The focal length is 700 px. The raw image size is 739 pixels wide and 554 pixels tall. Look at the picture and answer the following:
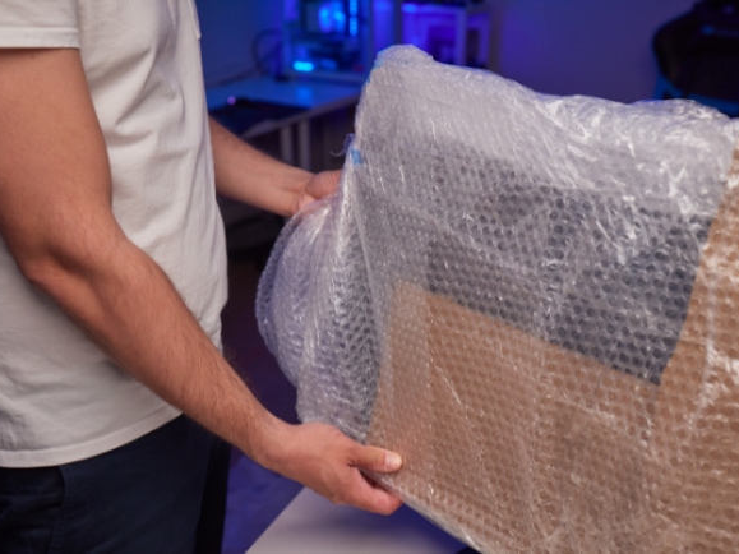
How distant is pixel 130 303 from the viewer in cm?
59

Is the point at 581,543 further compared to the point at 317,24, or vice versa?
the point at 317,24

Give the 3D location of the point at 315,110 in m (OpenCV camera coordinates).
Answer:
(-0.20, -0.63, 2.66)

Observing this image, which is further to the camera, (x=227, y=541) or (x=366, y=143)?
(x=227, y=541)

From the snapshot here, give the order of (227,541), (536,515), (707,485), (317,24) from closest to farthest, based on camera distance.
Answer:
(707,485) → (536,515) → (227,541) → (317,24)

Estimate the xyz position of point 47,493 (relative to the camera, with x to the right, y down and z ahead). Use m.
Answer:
(-0.33, 0.22, 0.71)

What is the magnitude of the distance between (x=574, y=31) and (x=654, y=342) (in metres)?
3.42

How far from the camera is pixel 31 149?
1.77 feet

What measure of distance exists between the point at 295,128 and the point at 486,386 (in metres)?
2.29

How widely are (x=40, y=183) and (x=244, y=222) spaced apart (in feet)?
8.62

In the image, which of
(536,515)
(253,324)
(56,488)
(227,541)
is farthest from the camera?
(253,324)

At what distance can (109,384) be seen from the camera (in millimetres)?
719

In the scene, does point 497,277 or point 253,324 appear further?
point 253,324

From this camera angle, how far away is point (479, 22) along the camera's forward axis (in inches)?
136

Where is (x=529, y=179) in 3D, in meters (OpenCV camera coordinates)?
(0.12, -0.08, 0.54)

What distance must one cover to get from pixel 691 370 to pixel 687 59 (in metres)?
2.84

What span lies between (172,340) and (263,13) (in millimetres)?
2949

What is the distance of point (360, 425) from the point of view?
2.31 ft

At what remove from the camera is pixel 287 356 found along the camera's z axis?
769mm

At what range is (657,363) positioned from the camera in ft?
1.62

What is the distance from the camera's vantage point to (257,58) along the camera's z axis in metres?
3.28

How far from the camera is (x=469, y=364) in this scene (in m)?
0.61

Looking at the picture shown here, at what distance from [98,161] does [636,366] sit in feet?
1.47
